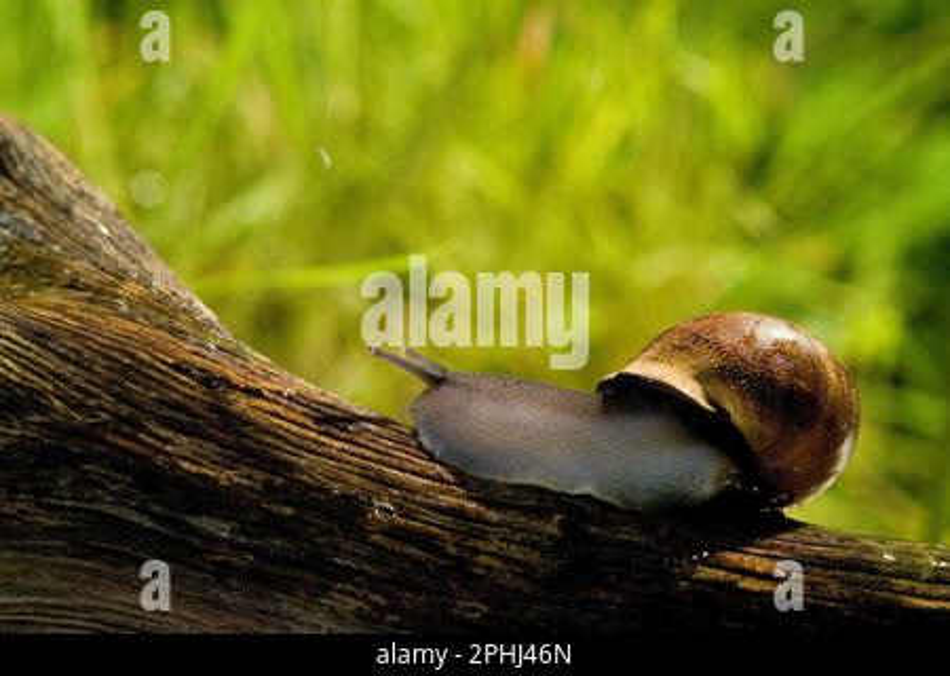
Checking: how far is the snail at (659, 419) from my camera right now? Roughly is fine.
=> The camera is 243 millimeters from the snail at (659, 419).
